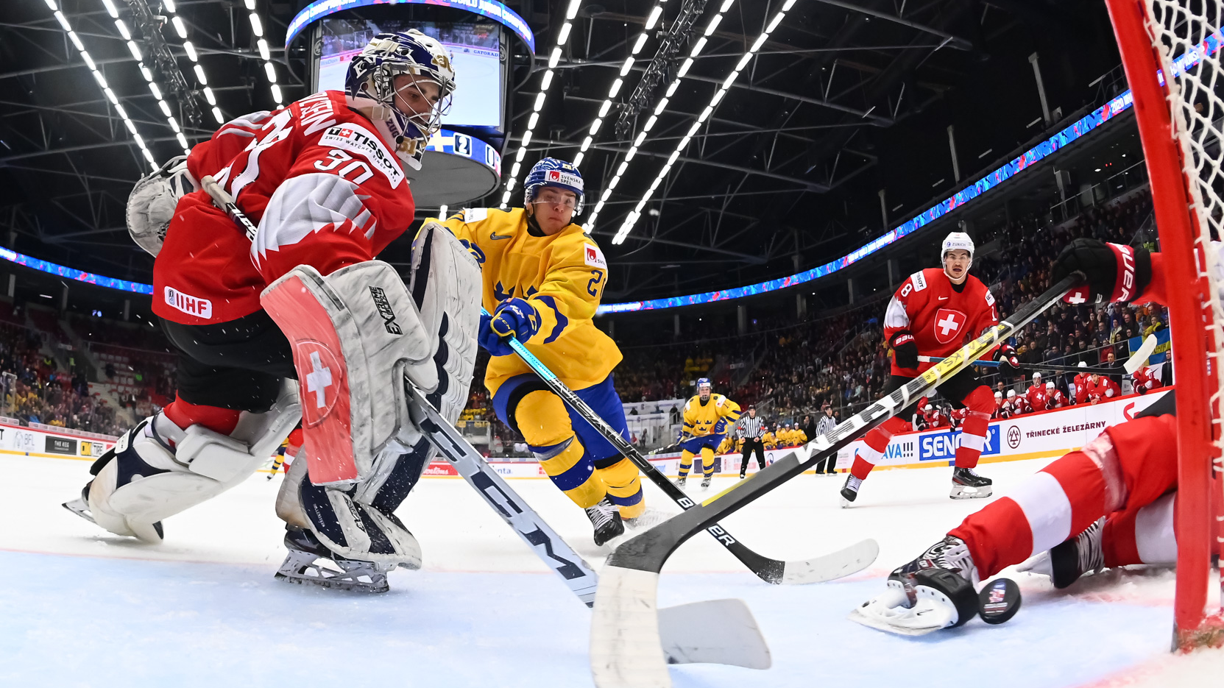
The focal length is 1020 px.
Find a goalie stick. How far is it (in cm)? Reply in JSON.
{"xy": [674, 624], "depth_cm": 190.5}
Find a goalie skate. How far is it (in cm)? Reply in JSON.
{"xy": [327, 565], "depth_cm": 285.7}
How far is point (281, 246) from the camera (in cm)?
242.7
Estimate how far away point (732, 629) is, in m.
1.851
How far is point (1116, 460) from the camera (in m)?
2.430
